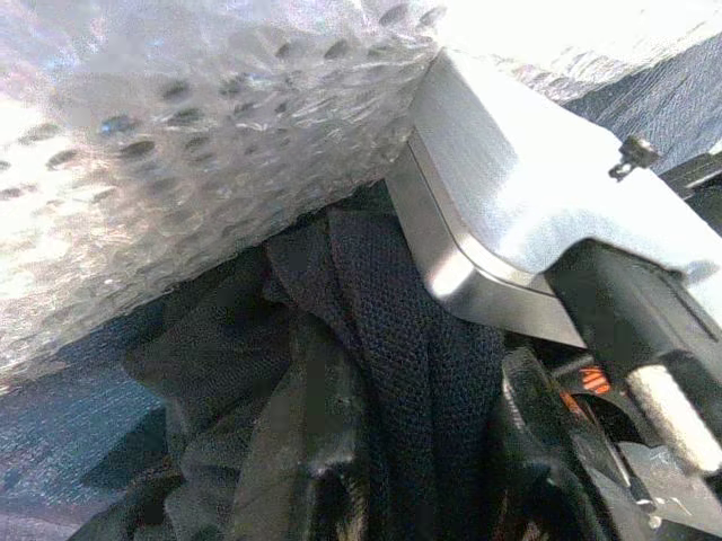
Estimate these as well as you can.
The depth at the spot at (395, 71) is 7.4 cm.
The distance of the spot at (240, 395) from the spot at (113, 95) is about 7.2 cm.
Seen from the camera, the spot at (186, 325) lies at a depth of 10.6 cm.
